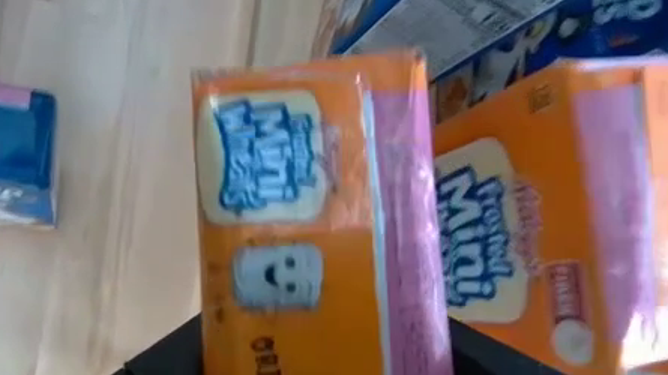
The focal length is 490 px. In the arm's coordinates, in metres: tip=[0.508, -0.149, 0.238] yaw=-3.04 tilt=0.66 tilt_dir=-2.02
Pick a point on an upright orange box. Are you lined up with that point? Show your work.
Upright orange box: at (315, 255)
Spot straight below the gripper: (158, 329)
Gap right in the picture ≈ -0.017 m, after correcting for the viewing angle (in raw pixels, the point is right of the landing spot)
Gap up in the picture ≈ 0.010 m
Picture right, in the arm's axes = (cos(yaw), sin(yaw)) = (cos(-3.04), sin(-3.04)) = (-0.995, -0.101)
Picture up, in the arm's axes = (-sin(yaw), cos(yaw)) = (0.101, -0.995)
Move = gap right × picture right + gap up × picture up = -0.017 × (-0.995, -0.101) + 0.010 × (0.101, -0.995) = (0.018, -0.008) m
New position = tip + move = (0.508, -0.149) + (0.018, -0.008) = (0.526, -0.157) m
Distance to move = √(0.018² + (-0.008)²) = 0.01970 m
Lined up (within 0.02 m)? 0.01970 < 0.02, so yes
